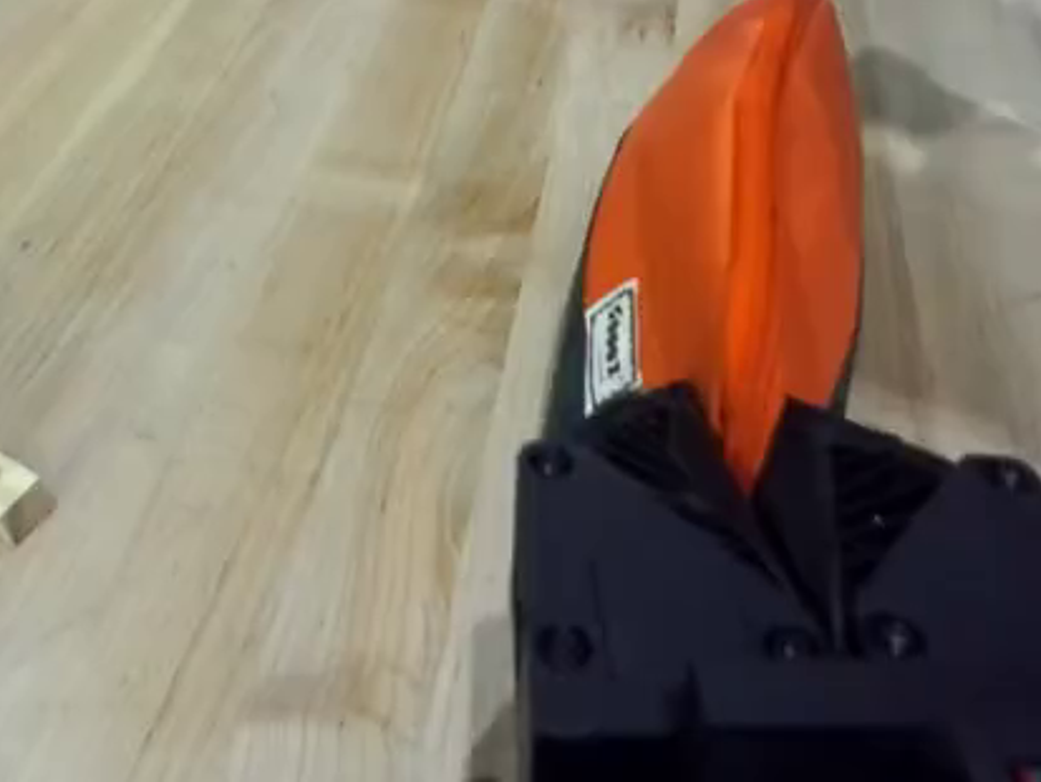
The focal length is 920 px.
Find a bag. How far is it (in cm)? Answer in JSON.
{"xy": [742, 205], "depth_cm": 19.3}
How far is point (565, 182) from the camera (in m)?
0.359
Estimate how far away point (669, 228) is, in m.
0.204
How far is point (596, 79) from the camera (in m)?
0.403
